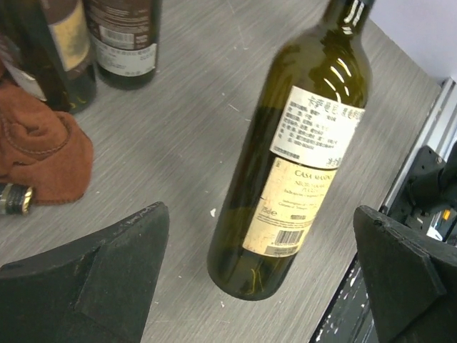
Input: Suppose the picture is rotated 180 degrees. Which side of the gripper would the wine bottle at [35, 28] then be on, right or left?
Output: right
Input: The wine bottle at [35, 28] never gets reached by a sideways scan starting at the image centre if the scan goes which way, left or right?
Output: right
